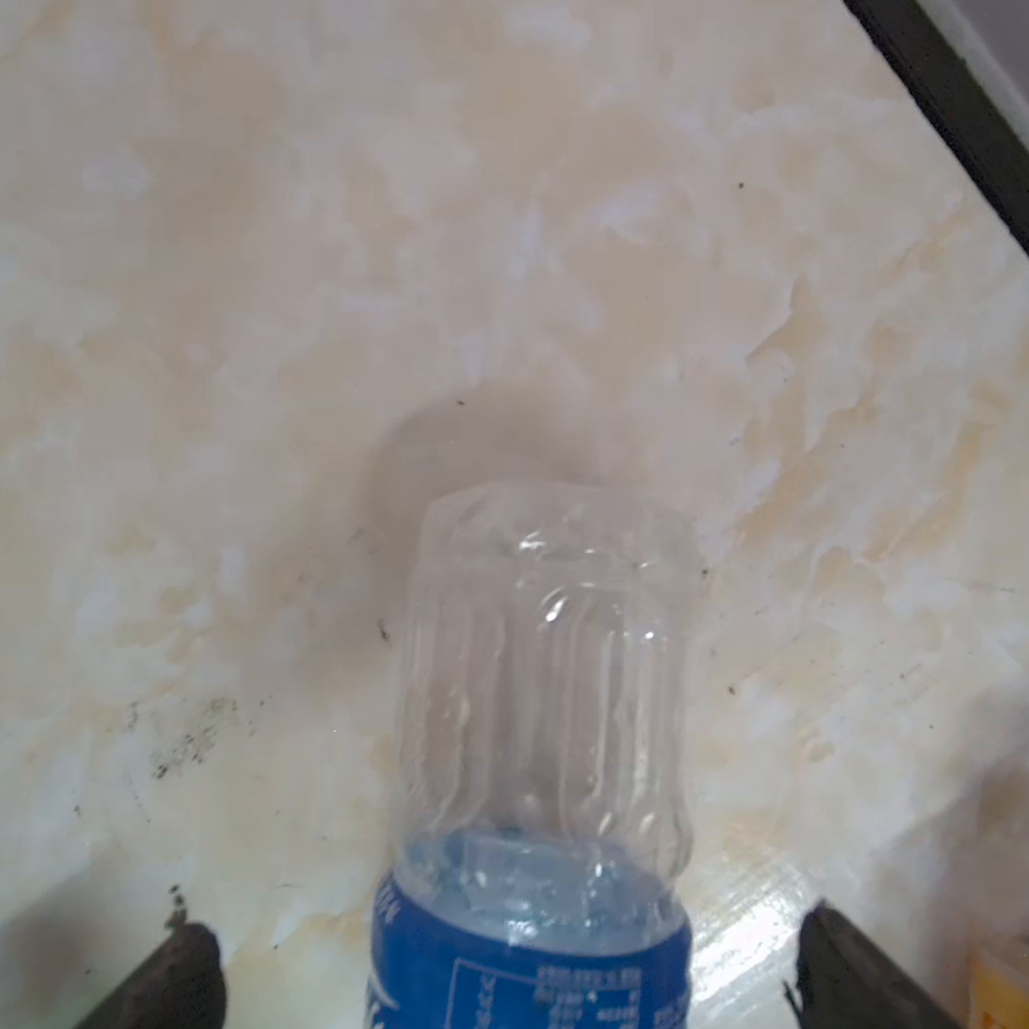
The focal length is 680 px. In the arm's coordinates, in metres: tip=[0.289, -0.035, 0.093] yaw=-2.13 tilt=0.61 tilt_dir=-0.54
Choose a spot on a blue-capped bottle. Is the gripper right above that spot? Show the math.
Blue-capped bottle: pixel (531, 928)
Spot straight below the gripper: (501, 895)
Gap right in the image: about 0.005 m
Gap up in the image: about -0.005 m
Image right, in the arm's axes = (cos(yaw), sin(yaw)) = (cos(-2.13), sin(-2.13)) = (-0.531, -0.848)
Image up, in the arm's axes = (-sin(yaw), cos(yaw)) = (0.848, -0.531)
Move = gap right * image right + gap up * image up = 0.005 * (-0.531, -0.848) + (-0.005) * (0.848, -0.531) = (-0.007, -0.002) m
New position = tip + move = (0.289, -0.035) + (-0.007, -0.002) = (0.282, -0.037) m
Length of the move = sqrt((-0.007)^2 + (-0.002)^2) = 0.007 m
Lined up (within 0.02 m)? 0.007 < 0.02, so yes
